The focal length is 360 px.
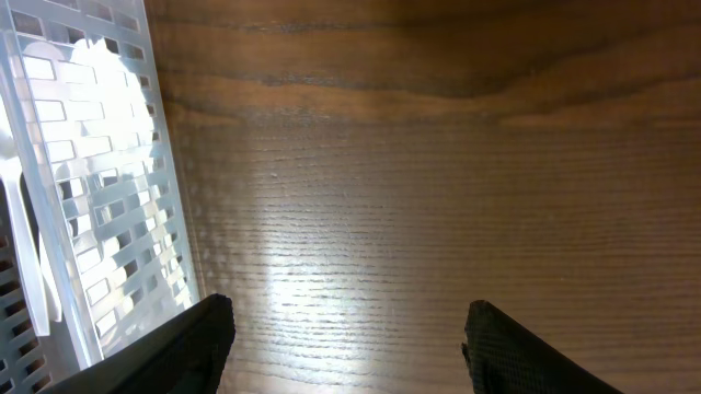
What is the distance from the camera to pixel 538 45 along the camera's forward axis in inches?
6.80

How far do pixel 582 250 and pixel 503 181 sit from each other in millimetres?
61

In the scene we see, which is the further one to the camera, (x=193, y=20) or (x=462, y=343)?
(x=462, y=343)

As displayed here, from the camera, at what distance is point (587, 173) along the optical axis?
18.6cm

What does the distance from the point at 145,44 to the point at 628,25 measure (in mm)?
241

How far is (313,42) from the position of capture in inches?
7.11

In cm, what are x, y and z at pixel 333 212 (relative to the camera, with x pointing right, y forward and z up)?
(-0.8, 20.2, -1.0)

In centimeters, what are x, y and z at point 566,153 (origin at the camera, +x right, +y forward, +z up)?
(11.4, 18.4, 2.2)

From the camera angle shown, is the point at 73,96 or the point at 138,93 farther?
the point at 138,93

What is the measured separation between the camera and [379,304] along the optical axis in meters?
0.21

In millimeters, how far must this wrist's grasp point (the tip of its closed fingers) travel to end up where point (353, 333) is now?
135

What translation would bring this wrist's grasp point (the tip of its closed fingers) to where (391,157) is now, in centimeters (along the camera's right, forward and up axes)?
(2.4, 9.7, 5.6)

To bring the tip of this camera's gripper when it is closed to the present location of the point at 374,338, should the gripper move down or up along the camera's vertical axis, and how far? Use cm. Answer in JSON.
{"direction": "down", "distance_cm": 5.4}

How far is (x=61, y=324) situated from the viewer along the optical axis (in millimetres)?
226

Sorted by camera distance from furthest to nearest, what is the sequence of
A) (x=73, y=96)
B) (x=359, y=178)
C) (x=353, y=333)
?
(x=353, y=333), (x=359, y=178), (x=73, y=96)

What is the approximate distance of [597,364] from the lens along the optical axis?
21.2 cm

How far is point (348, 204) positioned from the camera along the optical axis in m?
0.20

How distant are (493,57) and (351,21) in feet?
0.24

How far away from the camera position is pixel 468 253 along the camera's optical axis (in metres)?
0.20

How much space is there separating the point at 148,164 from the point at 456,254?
0.573 feet

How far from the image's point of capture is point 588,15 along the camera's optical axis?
16.8 cm

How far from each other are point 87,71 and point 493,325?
7.17 inches

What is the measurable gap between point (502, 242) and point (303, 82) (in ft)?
0.46

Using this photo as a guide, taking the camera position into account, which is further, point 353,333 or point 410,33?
point 353,333

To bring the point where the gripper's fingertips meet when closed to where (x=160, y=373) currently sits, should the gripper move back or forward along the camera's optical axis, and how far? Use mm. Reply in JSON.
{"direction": "back", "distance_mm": 31}

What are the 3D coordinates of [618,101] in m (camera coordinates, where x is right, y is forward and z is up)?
(0.135, 0.176, 0.047)

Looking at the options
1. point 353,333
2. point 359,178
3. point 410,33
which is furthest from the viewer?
point 353,333
